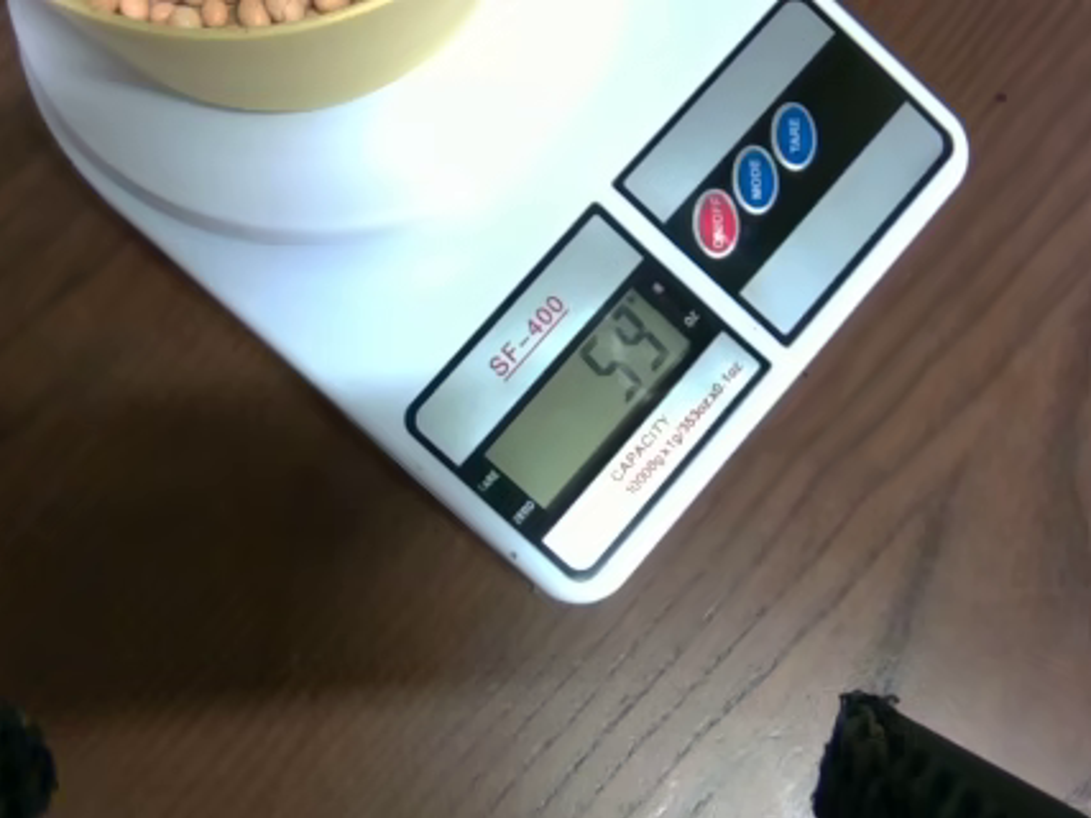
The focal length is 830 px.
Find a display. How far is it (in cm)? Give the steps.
Location: (614, 371)
Endpoints: (513, 479), (666, 318)
Size in the image = sqrt((666 - 513)**2 + (479 - 318)**2) = 222 px
Physical size ~ 5.1 cm
Distance from the camera = focal length * physical size / size in the image = 830 * 5.1 / 222 = 19.1 cm
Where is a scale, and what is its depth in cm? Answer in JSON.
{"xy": [550, 246], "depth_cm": 18.8}
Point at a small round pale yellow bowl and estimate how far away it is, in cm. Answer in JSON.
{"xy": [300, 65], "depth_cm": 14.4}
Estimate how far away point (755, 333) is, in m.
0.191
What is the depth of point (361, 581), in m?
0.199
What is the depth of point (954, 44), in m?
0.218
